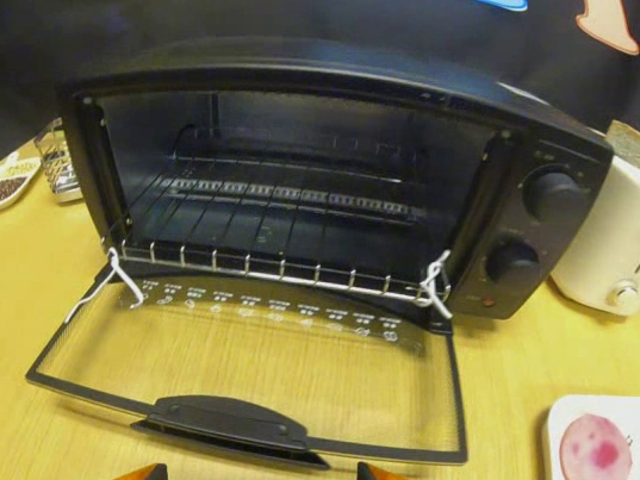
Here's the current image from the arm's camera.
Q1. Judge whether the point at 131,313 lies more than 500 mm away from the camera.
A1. no

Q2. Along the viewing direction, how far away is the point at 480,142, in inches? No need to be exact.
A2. 8

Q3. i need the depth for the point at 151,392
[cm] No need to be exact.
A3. 20

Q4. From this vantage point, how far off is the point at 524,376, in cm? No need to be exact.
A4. 25

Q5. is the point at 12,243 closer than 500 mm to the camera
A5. yes

